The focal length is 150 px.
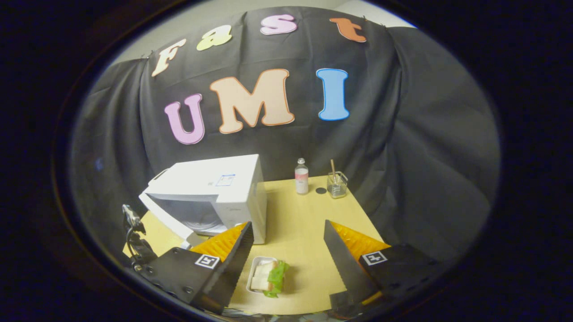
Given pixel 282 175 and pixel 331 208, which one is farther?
pixel 282 175

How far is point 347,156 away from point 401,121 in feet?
1.376

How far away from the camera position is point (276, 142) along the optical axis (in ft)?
2.211

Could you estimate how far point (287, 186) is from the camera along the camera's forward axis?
2.420ft

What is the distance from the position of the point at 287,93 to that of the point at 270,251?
0.702 meters

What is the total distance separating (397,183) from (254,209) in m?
0.844

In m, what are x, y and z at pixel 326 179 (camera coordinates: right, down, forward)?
(0.218, 0.093, 0.752)

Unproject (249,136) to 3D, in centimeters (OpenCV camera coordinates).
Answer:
(-17.4, -15.2, 64.9)

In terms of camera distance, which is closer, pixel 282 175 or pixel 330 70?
pixel 330 70

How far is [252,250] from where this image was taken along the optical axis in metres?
0.393

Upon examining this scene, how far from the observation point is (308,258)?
1.148 ft

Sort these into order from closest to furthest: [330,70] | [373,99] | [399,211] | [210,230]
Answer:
1. [210,230]
2. [330,70]
3. [373,99]
4. [399,211]

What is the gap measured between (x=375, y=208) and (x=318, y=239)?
0.708m

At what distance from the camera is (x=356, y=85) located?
0.537 m

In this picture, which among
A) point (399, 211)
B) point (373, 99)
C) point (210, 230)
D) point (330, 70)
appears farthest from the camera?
point (399, 211)

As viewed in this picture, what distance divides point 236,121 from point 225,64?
1.144 ft

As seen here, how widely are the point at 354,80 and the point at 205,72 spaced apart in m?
0.737

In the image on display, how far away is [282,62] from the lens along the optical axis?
1.573 feet

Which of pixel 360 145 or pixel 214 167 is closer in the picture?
pixel 214 167

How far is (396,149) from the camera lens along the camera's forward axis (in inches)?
25.55

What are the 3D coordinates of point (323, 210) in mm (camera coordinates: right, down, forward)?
(152, 214, 546)

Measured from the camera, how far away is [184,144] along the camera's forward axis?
2.117ft

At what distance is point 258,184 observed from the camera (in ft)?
1.559
